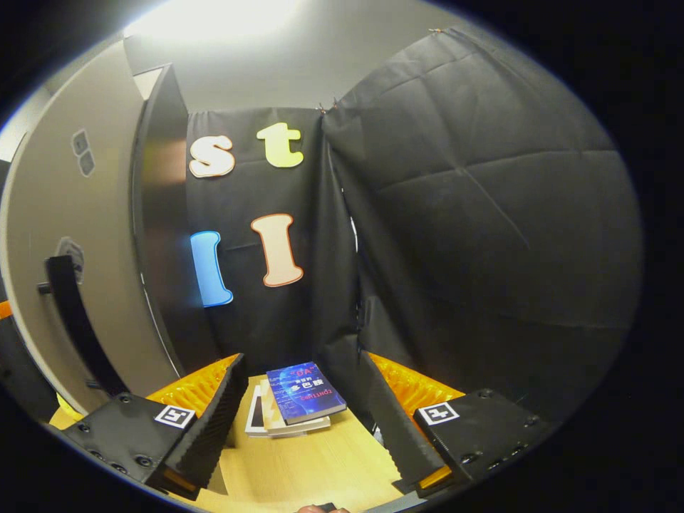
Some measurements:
### Quick one: depth of pixel (154, 271) (cm)? Round it.
25 cm.

### Please report the distance between the lens and pixel (484, 262). [cm] Round it.
45 cm.

### How far away from the viewer does pixel (127, 211) sit (cm)? Round it.
20 cm.

### For my depth test, please say which of pixel (282, 203) and pixel (443, 189) is the farther object.
Pixel (282, 203).

